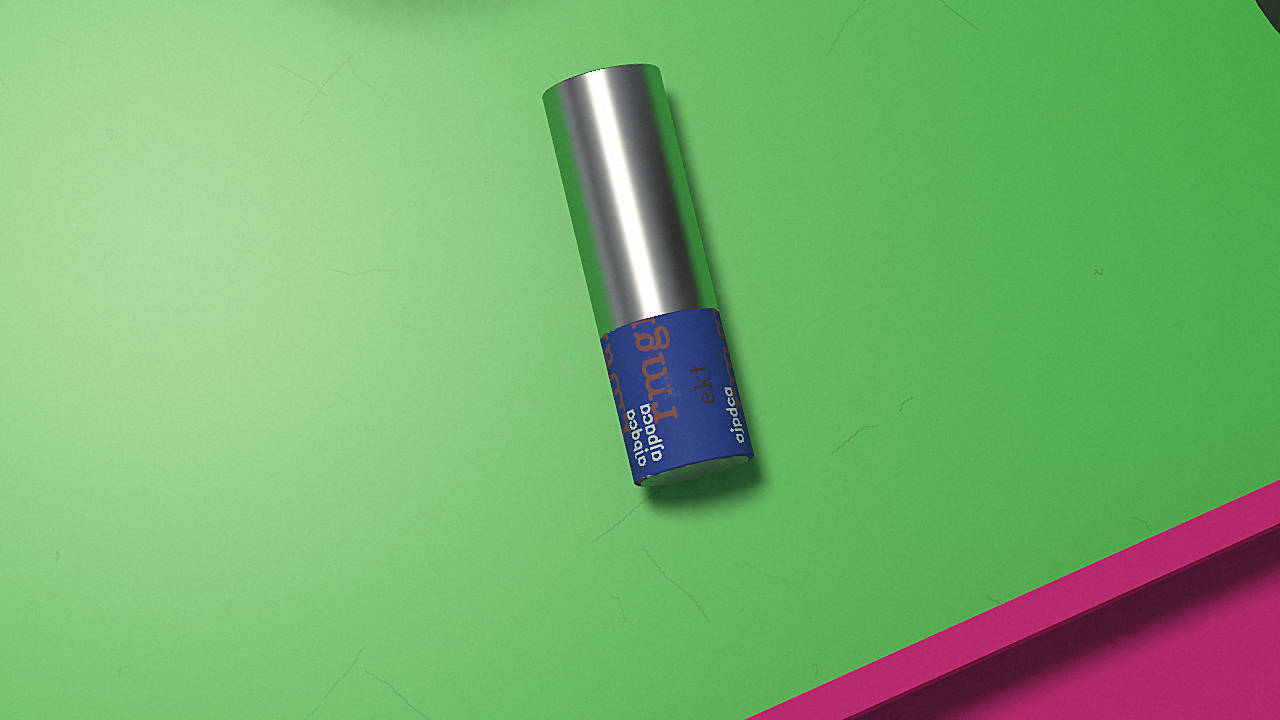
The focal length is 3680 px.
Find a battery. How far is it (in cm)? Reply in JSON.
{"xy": [647, 275], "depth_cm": 62.1}
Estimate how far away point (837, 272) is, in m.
0.643
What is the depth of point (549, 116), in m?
0.634
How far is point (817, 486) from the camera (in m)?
0.637
